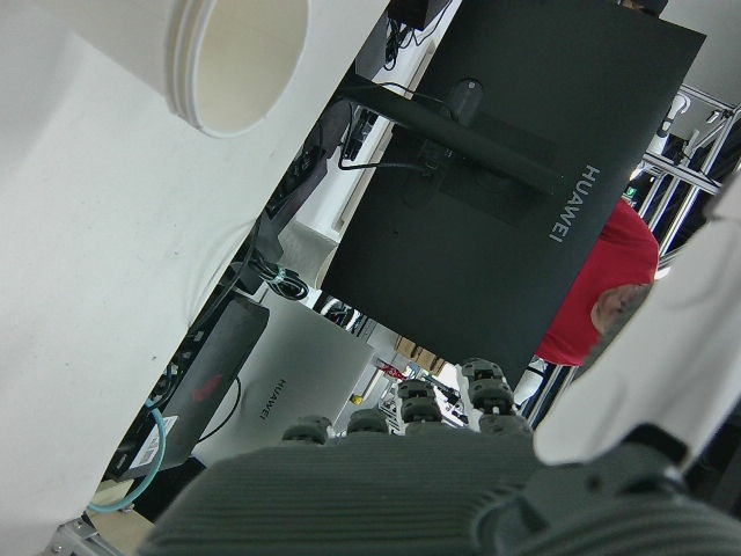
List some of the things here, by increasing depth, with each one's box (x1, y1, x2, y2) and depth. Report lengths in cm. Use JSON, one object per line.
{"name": "white plastic cup", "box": [37, 0, 309, 137], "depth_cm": 24.3}
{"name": "teal cable", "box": [88, 400, 167, 513], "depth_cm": 62.3}
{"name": "black cable", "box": [149, 363, 179, 411], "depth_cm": 64.2}
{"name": "black cable", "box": [248, 249, 309, 300], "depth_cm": 72.8}
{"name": "black computer monitor", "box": [323, 0, 703, 382], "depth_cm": 73.0}
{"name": "black cable", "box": [383, 19, 399, 71], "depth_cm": 80.0}
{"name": "silver laptop", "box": [193, 292, 374, 466], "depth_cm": 86.0}

